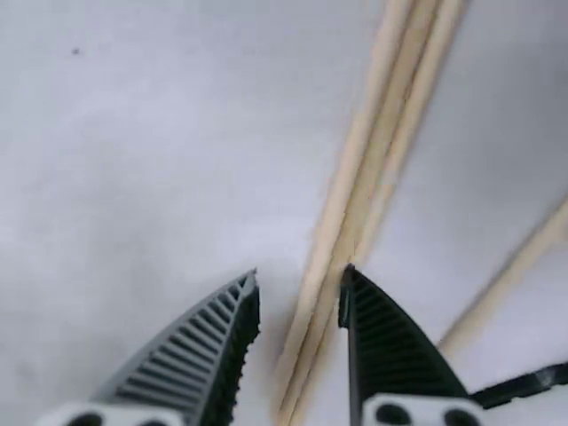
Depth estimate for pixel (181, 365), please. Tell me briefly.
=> Maybe 3.5 inches.
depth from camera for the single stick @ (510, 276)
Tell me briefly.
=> The depth is 5.3 inches.
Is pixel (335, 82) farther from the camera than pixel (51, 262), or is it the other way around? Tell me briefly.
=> Pixel (51, 262), it's more distant.
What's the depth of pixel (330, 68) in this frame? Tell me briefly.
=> Its depth is about 4.1 inches.
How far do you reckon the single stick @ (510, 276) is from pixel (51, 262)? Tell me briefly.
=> Straight line: 5.9 inches.
